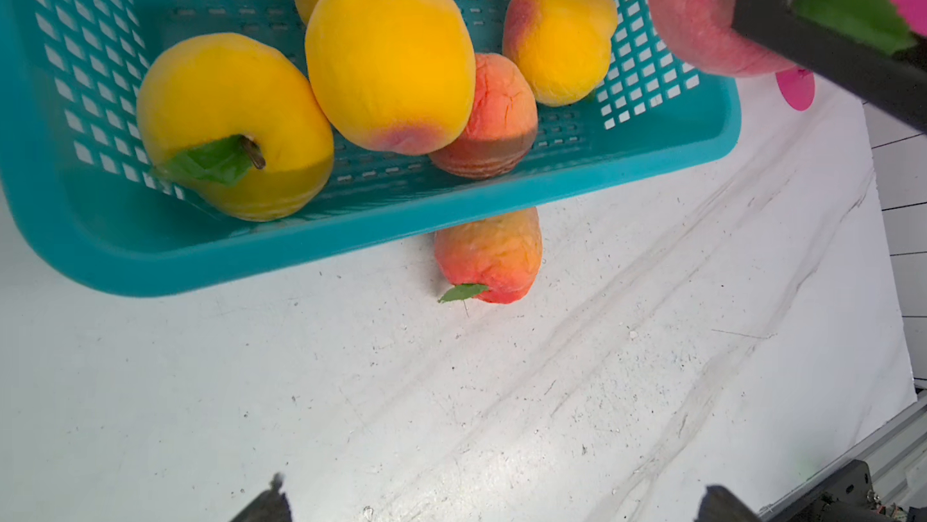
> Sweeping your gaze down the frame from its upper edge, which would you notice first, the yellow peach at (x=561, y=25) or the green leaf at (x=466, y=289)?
the yellow peach
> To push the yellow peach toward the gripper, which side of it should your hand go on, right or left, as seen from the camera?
right
